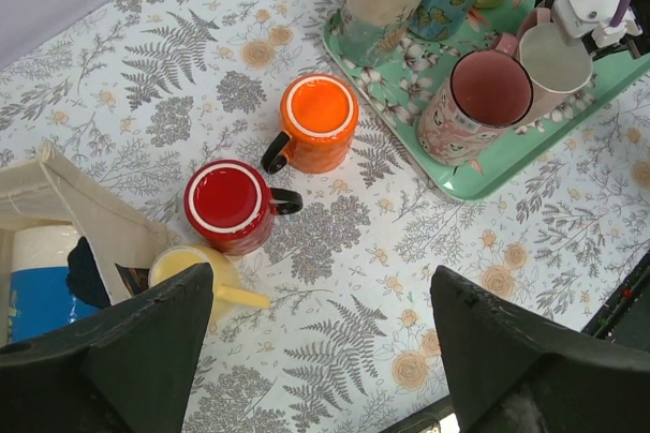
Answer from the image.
### Is the orange mug near (319, 106) located at a straight-line distance greater than 0.25 m from the gripper's fingertips? (yes/no)
Yes

### From the camera's view, is the pink mug near (484, 98) to the right of my hand? (yes/no)
Yes

